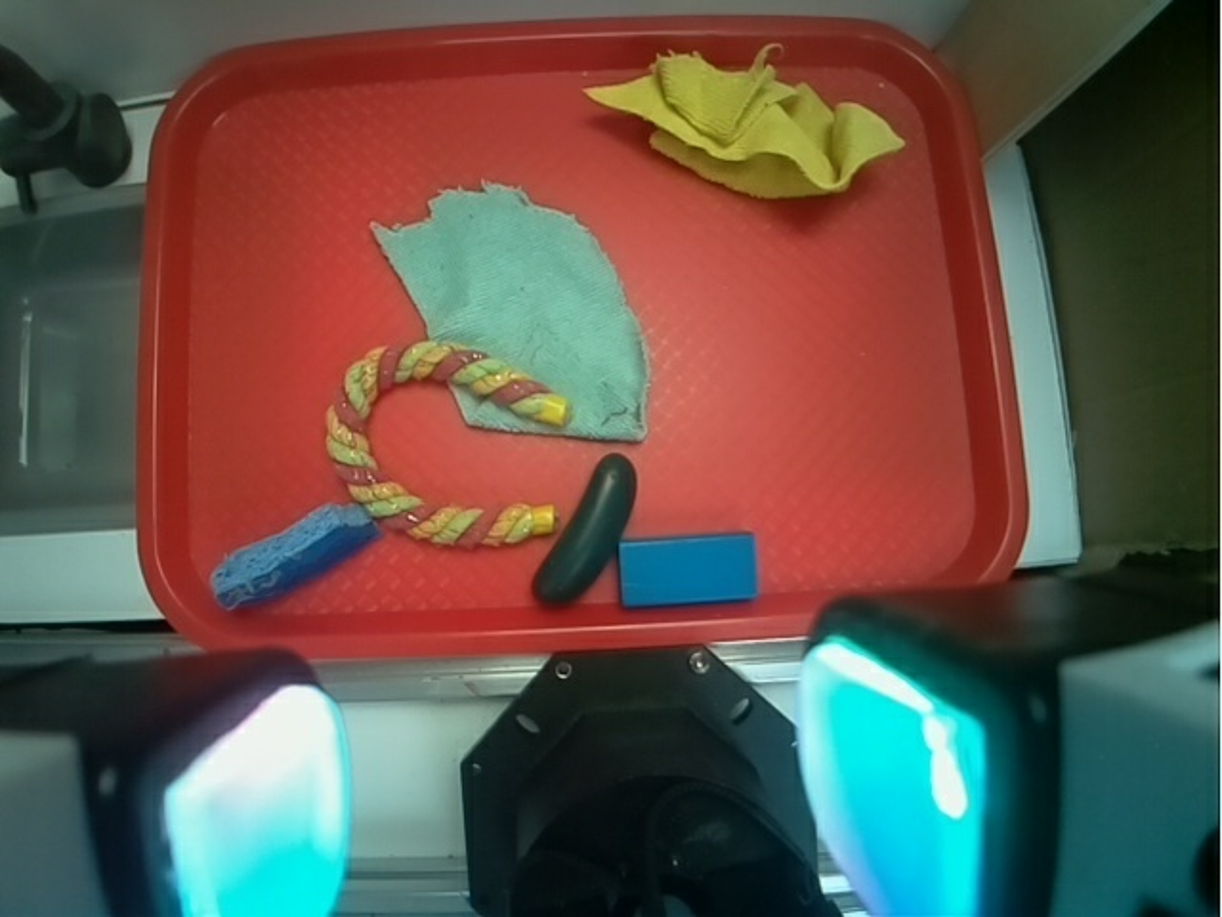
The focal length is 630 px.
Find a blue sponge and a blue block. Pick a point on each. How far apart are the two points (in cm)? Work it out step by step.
Blue sponge: pixel (291, 556), depth ≈ 27.7 cm
Blue block: pixel (686, 566), depth ≈ 28.4 cm
Difference across the image ≈ 17.6 cm
Depth difference = 28.4 - 27.7 = 0.7 cm
Straight-line distance = √(difference across the image² + depth difference²) = √(17.6² + 0.7²) = 17.6 cm
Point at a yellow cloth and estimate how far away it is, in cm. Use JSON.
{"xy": [753, 123], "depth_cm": 28.2}
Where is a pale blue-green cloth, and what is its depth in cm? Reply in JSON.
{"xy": [526, 308], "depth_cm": 30.2}
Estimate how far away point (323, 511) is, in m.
0.28
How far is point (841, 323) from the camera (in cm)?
31.0
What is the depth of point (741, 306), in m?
0.31
